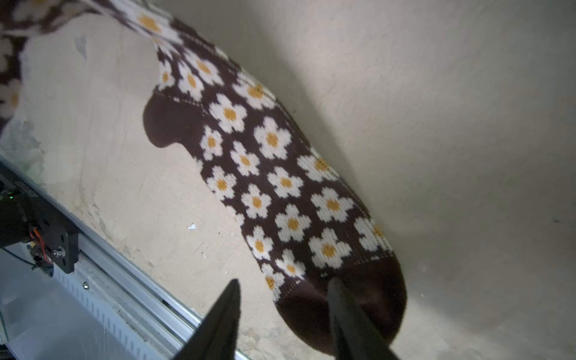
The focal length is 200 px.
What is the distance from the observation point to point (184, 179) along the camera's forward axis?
0.514ft

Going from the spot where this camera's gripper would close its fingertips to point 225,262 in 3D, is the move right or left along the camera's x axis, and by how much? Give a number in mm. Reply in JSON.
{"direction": "left", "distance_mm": 47}

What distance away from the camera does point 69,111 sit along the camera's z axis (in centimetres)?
19.7

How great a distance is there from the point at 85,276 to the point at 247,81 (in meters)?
0.323

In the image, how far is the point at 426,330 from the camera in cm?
11.0

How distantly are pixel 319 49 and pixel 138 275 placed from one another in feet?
0.855

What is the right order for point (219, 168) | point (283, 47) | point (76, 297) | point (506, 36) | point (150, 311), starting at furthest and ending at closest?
point (76, 297) > point (150, 311) > point (219, 168) > point (283, 47) > point (506, 36)

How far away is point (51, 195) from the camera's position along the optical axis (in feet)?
0.827

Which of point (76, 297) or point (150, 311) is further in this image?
point (76, 297)

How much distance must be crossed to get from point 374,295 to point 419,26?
4.52 inches

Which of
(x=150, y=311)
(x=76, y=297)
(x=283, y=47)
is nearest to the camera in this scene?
(x=283, y=47)

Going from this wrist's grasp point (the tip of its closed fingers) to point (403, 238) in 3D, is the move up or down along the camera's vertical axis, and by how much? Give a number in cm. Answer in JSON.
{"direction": "up", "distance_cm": 2.2}

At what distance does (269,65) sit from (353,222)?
90 millimetres

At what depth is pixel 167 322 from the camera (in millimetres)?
212

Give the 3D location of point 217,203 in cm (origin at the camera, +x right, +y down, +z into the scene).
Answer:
(-4.9, 1.7, 14.8)

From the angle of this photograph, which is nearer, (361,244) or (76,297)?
(361,244)

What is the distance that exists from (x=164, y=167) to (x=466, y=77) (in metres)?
0.190

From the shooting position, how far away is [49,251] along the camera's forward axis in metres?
0.269

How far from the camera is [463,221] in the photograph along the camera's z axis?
93 mm

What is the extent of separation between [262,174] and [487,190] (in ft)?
0.344

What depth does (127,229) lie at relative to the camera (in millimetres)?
202

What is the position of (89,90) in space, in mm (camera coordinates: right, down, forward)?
(-171, -72, 177)

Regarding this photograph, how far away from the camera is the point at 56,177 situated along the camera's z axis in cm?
23.7

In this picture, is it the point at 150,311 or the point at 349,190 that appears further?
the point at 150,311

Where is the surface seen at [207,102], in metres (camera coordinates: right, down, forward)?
(-0.046, -0.042, 0.120)

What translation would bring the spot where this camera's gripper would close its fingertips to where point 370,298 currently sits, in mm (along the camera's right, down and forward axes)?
(42, 5, 5)

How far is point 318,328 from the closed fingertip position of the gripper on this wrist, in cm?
3.9
